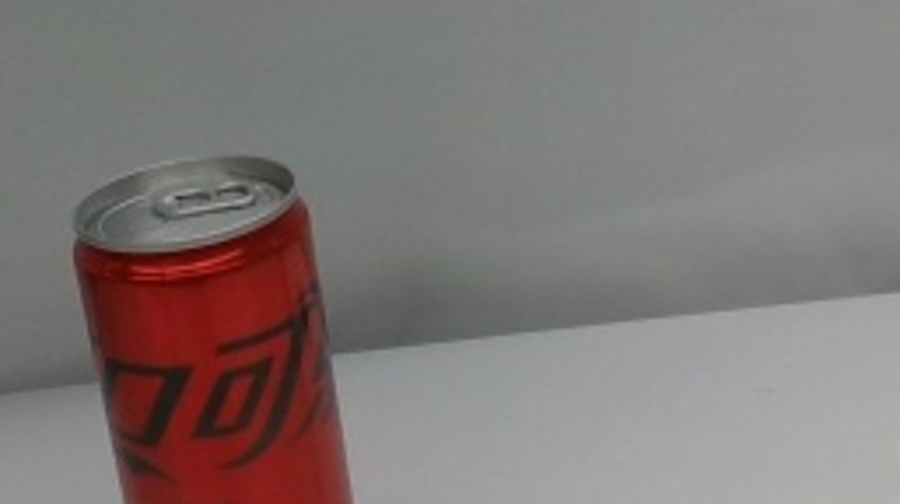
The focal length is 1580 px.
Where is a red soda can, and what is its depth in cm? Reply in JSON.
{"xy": [194, 253], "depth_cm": 34.8}
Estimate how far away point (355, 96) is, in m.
0.603
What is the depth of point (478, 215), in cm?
62.1
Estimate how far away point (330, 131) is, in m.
0.607
